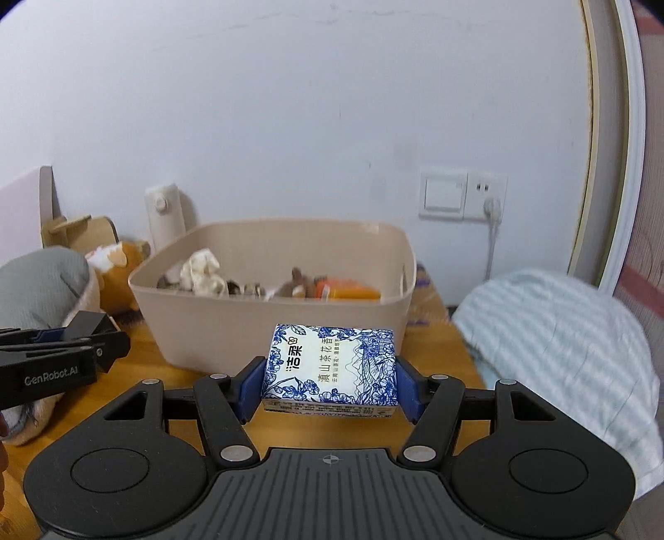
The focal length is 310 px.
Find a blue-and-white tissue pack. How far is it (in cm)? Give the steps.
Location: (332, 366)
Endpoints: (328, 415), (333, 327)
Apparent size = sqrt((333 - 328)^2 + (415 - 327)^2) = 88 px
Actual size ≈ 3.9 cm
Distance = focal length * actual size / apparent size = 310 * 3.9 / 88 = 13.7 cm
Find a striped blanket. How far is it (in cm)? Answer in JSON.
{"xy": [560, 353], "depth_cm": 30.3}
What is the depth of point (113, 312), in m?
0.416
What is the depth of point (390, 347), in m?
0.134
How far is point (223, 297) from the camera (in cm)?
24.4
